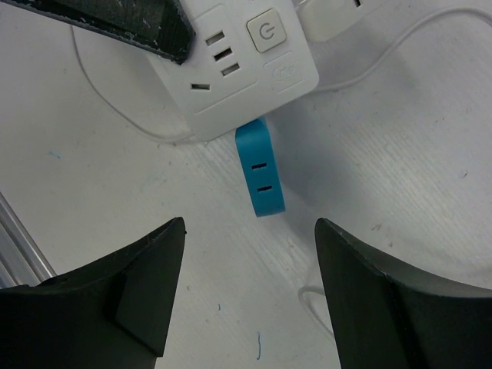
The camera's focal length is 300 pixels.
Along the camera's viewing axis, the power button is 0.109 meters out.
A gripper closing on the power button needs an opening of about 0.012 meters.
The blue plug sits 0.136 meters from the camera.
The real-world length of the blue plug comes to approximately 0.046 meters.
